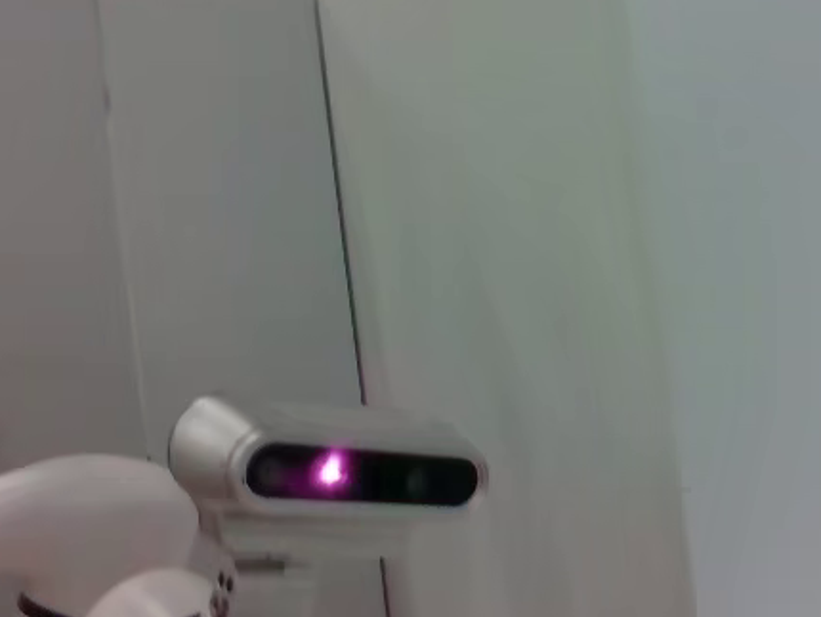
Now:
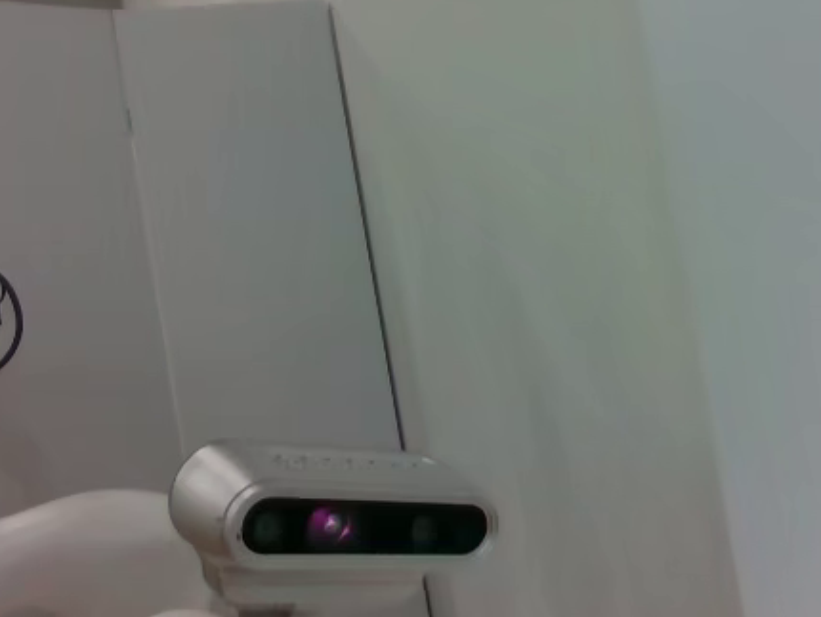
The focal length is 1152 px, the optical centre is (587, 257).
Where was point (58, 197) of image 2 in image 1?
[32, 176]
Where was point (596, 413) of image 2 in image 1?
[563, 420]
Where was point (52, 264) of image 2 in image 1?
[22, 243]
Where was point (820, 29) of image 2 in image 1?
[802, 59]
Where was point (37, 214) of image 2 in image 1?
[9, 192]
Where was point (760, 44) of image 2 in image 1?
[743, 70]
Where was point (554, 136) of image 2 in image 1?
[535, 142]
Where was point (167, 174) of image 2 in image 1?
[143, 158]
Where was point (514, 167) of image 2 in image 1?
[493, 170]
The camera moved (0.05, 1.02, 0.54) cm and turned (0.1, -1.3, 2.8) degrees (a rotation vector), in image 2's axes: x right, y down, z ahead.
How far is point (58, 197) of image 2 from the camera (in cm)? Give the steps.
Match in image 1: (32, 176)
Lens distortion: small
With the camera's turn undone = (32, 176) rotated by (-0.1, 1.3, -2.8) degrees = (61, 205)
Shift in y = 205 − 197 = 8 px, too small to triangulate
Depth ≈ 171.0 cm
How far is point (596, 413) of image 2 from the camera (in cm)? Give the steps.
Match in image 1: (563, 420)
Lens distortion: small
With the camera's turn undone = (563, 420) rotated by (-0.1, 1.3, -2.8) degrees = (597, 422)
Shift in y = 422 − 413 = 9 px, too small to triangulate
Depth ≈ 124.1 cm
